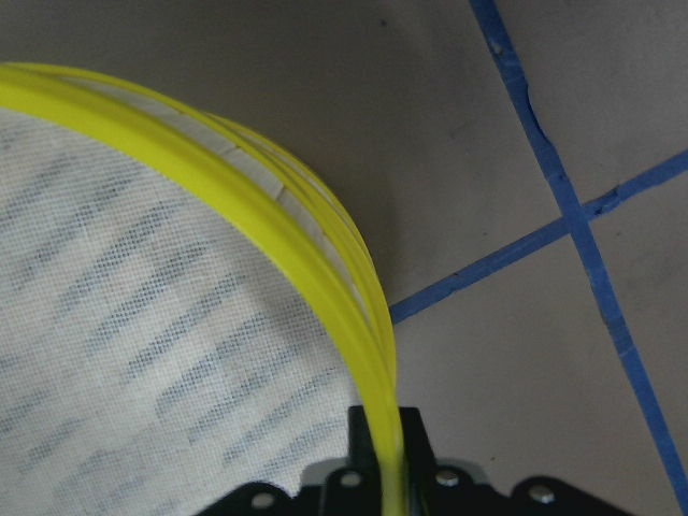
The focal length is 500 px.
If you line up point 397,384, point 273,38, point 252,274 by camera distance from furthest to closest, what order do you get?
1. point 397,384
2. point 273,38
3. point 252,274

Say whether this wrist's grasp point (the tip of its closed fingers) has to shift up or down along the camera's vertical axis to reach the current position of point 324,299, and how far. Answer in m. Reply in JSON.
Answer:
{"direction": "up", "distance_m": 0.049}

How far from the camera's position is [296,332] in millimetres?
192

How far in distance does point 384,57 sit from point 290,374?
14.5 centimetres

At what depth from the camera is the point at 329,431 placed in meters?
0.197

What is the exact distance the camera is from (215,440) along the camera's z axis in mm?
207

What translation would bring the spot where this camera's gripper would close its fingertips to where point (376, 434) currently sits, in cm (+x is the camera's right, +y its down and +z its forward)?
(-0.4, -1.4, -3.2)

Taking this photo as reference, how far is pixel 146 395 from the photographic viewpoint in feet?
0.668

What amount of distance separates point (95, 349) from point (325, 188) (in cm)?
11.8

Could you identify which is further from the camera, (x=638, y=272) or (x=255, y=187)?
(x=638, y=272)

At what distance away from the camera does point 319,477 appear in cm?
13.0

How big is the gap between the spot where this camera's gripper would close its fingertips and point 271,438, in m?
0.064

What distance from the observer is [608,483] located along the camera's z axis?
0.975ft

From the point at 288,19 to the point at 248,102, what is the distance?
40 mm

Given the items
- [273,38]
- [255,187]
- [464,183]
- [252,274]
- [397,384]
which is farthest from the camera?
[397,384]

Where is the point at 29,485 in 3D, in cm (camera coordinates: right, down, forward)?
(-13.0, 9.3, 19.9)

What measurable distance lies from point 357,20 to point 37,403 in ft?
0.684

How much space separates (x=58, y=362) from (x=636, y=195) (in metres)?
0.274

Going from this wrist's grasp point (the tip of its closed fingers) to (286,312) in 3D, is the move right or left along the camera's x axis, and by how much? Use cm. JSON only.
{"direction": "left", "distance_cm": 3.5}

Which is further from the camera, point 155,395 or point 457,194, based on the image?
point 457,194

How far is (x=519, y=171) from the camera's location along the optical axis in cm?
24.2

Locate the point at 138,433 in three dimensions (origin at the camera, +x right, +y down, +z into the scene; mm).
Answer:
(-89, 75, 207)

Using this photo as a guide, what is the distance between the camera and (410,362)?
0.876 feet

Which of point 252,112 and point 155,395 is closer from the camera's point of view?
point 155,395

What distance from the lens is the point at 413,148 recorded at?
0.236m

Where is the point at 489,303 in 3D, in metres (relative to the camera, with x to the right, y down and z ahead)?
(0.073, 0.026, 0.260)

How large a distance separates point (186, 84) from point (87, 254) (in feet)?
0.290
